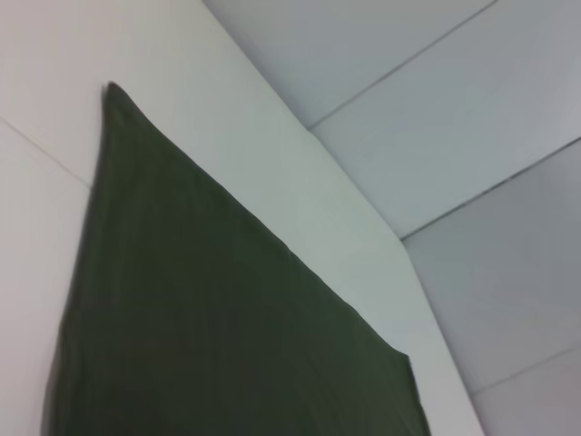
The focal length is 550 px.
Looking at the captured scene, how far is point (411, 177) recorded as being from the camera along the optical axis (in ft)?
3.76

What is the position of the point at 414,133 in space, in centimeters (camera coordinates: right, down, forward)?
(25.3, -17.1, 107.9)

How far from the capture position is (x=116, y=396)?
0.885 feet

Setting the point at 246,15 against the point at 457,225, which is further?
the point at 457,225

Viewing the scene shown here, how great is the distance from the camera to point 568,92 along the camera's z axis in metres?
1.05

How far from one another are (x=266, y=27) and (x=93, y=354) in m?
0.74

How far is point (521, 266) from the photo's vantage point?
1064 millimetres

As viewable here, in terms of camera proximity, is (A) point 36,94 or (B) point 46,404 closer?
(B) point 46,404

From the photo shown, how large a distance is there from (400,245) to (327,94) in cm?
40.6

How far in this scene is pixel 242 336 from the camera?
41.1cm

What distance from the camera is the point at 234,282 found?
0.45 m

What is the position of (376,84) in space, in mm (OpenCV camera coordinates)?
(166, -249, 1001)

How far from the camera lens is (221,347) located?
1.236ft

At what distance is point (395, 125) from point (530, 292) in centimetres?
39.8

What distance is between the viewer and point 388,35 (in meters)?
0.94

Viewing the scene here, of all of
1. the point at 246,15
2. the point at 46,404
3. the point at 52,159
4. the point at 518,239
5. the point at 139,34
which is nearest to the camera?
the point at 46,404

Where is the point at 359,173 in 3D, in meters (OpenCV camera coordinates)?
(0.152, -0.100, 1.126)

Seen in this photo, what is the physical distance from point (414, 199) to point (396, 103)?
0.798 feet

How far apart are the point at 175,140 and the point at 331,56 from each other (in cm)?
53.1

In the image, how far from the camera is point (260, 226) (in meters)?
0.56

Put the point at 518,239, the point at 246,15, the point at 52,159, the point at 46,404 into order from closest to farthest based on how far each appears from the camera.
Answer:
the point at 46,404 < the point at 52,159 < the point at 246,15 < the point at 518,239

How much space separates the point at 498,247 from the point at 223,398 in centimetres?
89.7
